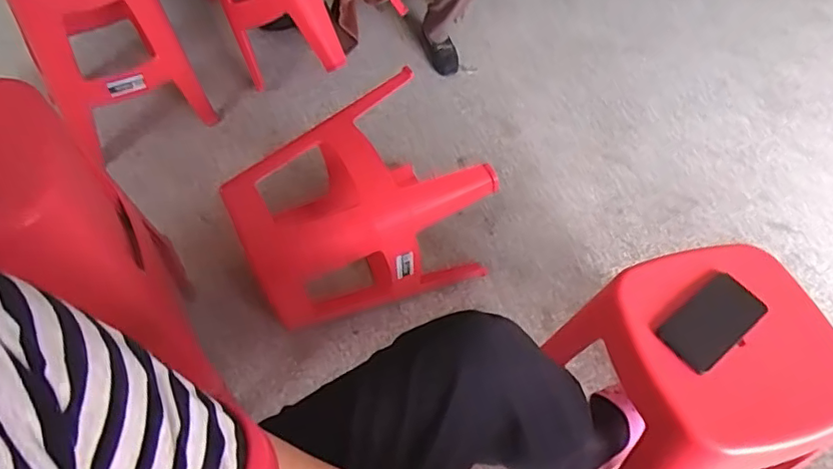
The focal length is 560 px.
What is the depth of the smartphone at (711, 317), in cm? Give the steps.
Edges: (676, 355), (747, 289)
Physical size parallel to the image plane ≈ 13.3 cm
Size in the image = √((747 - 676)² + (355 - 289)²) = 97 px
Distance = focal length × physical size / size in the image = 560 × 13.3 / 97 = 76.8 cm
